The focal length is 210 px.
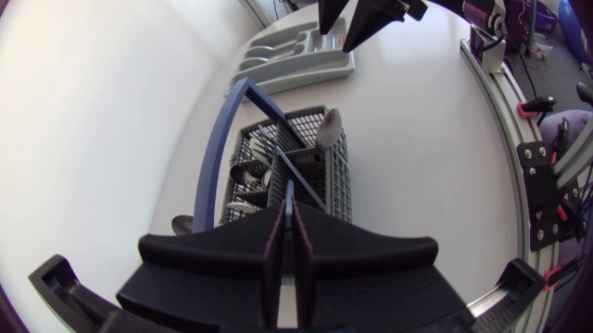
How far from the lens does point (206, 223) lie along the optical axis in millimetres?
146

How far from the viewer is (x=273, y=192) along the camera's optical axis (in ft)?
0.832

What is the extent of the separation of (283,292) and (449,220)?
0.909 ft

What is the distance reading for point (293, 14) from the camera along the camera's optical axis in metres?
0.795

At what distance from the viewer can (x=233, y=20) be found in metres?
1.000

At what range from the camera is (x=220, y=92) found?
2.332 ft

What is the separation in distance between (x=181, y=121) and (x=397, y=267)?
0.812 metres

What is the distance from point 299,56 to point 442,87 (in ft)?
1.137

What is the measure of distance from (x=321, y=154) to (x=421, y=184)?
0.164 m

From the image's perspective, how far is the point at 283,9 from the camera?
1.254 metres

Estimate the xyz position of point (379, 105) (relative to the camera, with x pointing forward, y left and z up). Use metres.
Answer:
(0.372, -0.176, 0.087)

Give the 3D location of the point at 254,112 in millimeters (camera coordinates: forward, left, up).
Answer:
(545, 88, 102)

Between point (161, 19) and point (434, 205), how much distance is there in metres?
1.010

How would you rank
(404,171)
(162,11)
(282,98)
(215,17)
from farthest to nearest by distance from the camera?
(215,17) → (162,11) → (282,98) → (404,171)

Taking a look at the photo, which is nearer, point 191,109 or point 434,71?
point 434,71

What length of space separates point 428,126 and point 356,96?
0.533 ft

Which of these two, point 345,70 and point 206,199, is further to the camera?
point 345,70

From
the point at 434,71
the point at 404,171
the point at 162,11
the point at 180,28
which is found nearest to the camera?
the point at 404,171

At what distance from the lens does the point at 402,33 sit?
0.433m

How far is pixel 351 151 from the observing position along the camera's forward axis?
1.171 feet

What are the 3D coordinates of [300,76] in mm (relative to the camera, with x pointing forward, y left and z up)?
(453, -29, 169)

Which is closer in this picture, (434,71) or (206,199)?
(206,199)

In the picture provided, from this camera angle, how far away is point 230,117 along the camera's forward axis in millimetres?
198
